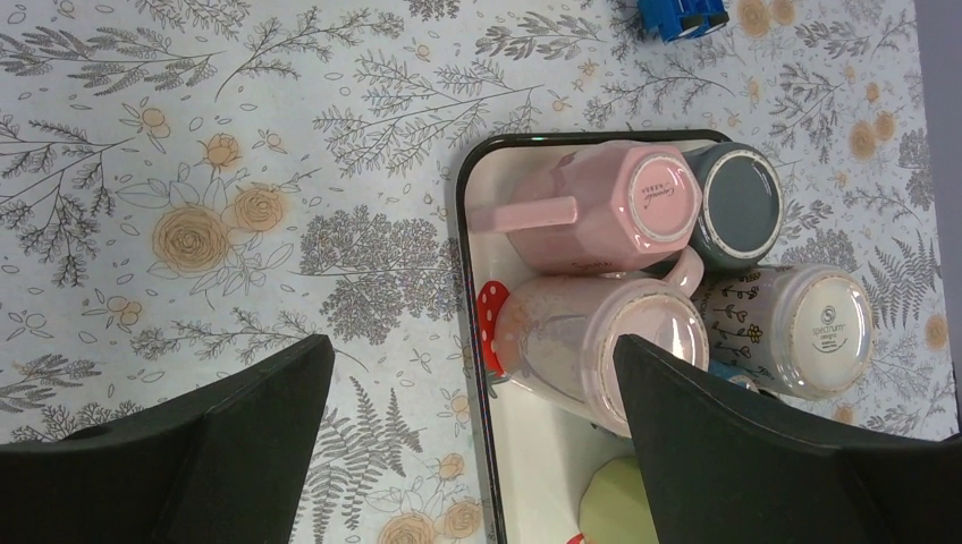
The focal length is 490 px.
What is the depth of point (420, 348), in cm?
33.1
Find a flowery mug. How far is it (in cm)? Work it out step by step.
Pixel: (566, 316)
Endpoints: (593, 278), (624, 435)
Span in pixels = √((624 - 593)² + (435 - 278)²) = 160 px
Actual span ≈ 8.5 cm
Distance = focal length · actual span / span in pixels = 490 · 8.5 / 160 = 26.0 cm
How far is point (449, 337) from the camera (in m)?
0.34
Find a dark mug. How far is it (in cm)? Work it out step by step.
Pixel: (740, 220)
Endpoints: (730, 142), (739, 268)
Span in pixels = √((739 - 730)² + (268 - 142)²) = 126 px
Actual span ≈ 8.2 cm
Distance = focal length · actual span / span in pixels = 490 · 8.2 / 126 = 31.9 cm
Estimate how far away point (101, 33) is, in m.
0.27
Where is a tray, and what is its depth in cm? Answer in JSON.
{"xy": [546, 450], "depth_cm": 36.2}
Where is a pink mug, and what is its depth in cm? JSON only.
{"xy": [599, 215], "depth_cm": 26.0}
